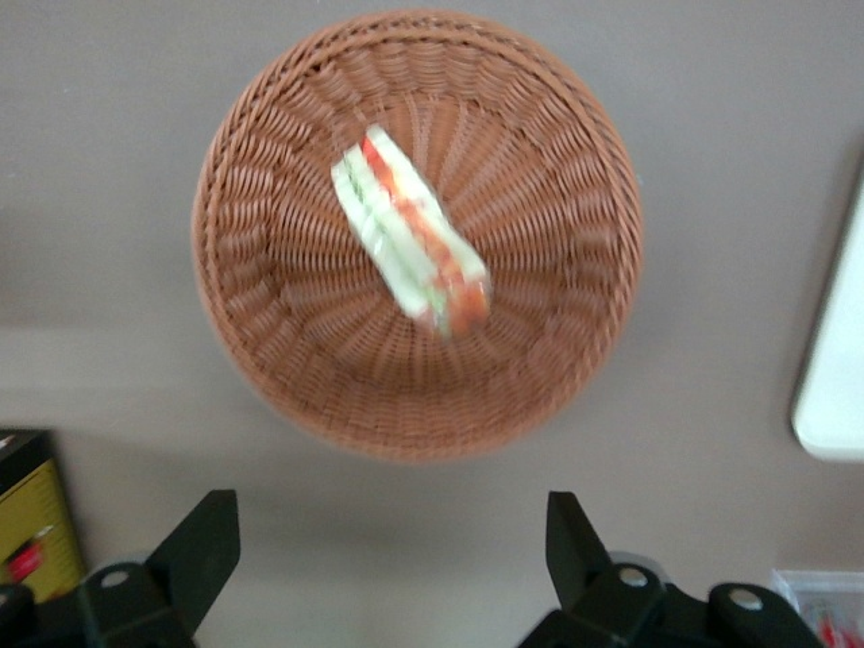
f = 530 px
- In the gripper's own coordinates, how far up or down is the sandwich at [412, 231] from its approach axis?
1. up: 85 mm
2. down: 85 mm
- 1. up: 85 mm
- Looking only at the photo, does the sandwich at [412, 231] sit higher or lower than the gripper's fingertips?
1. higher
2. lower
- 1. higher
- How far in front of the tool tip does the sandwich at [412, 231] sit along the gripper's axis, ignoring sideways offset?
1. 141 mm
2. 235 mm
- 1. 141 mm
